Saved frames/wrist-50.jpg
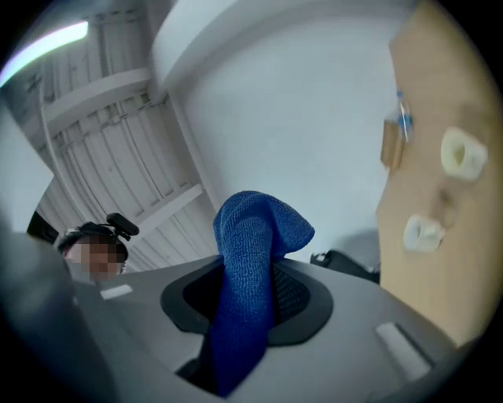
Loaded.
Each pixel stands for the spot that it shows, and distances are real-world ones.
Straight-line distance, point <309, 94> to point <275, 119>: 0.9 ft.
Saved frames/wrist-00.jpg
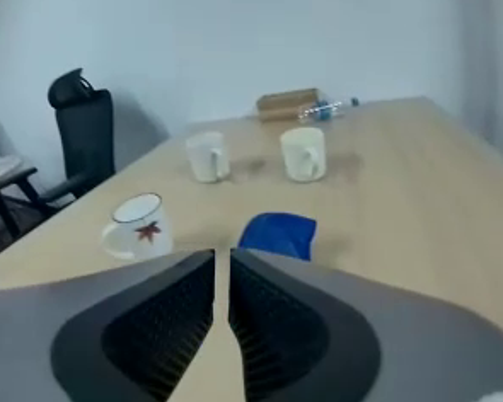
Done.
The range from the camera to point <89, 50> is 3.5 ft.
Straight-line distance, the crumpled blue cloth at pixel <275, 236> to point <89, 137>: 3.8 ft.
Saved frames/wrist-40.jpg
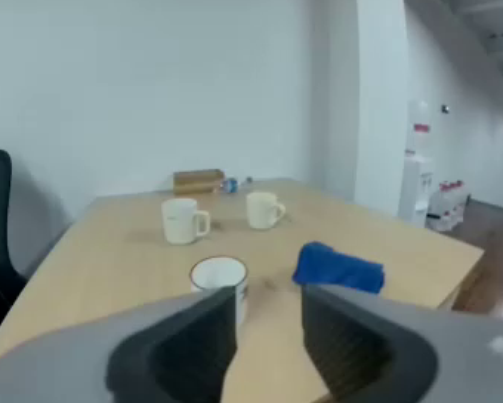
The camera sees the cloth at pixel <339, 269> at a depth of 1.1 ft.
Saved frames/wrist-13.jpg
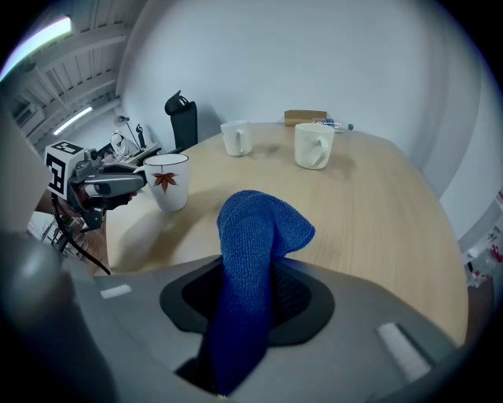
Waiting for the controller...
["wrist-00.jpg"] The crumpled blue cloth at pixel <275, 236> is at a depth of 1.0 ft.
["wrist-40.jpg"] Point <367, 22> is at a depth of 3.1 ft.
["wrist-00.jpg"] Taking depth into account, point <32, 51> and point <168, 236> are 6.1 ft apart.
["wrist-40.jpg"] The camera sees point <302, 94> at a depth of 3.8 ft.
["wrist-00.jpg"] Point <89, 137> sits 3.5 ft from the camera.
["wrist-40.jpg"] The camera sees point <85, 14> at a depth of 2.1 ft.
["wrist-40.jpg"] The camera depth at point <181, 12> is 2.6 ft.
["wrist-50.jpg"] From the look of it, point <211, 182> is 5.3 ft from the camera.
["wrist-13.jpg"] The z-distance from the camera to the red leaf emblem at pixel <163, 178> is 0.5 ft.
